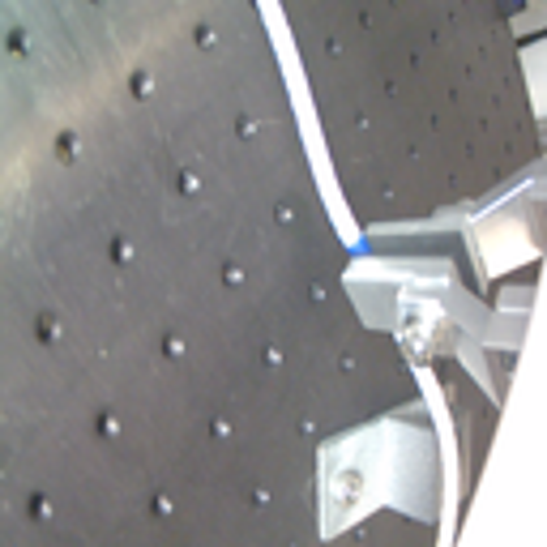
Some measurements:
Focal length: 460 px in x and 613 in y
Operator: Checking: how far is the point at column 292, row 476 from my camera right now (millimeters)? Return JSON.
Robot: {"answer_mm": 150}
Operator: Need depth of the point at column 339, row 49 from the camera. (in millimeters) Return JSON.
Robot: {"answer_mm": 164}
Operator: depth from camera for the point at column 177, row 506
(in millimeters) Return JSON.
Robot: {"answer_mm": 125}
